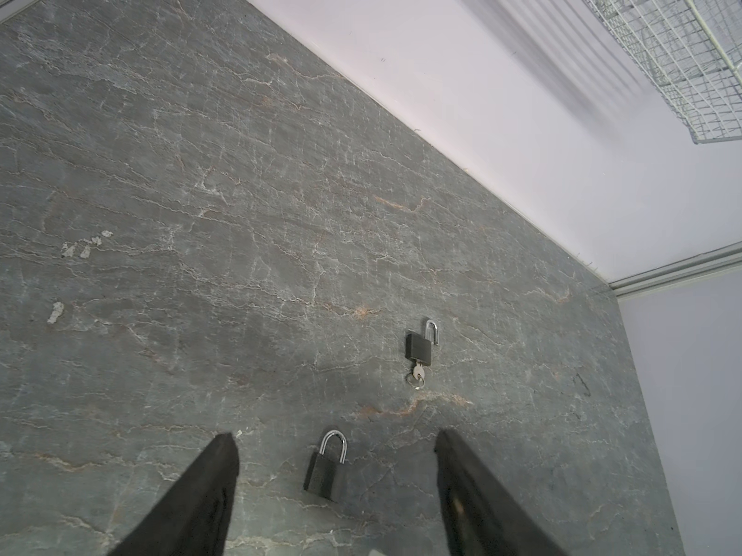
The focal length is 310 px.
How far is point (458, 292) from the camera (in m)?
0.465
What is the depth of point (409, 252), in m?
0.442
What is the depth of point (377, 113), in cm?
52.8
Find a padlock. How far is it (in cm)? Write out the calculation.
Position in the image: (323, 483)
Edge pixels: (310, 459), (344, 468)
Apparent size = √((344 − 310)² + (468 − 459)²) = 35 px
True size ≈ 3.2 cm
Depth = focal length × true size ÷ apparent size = 310 × 3.2 ÷ 35 = 28.3 cm
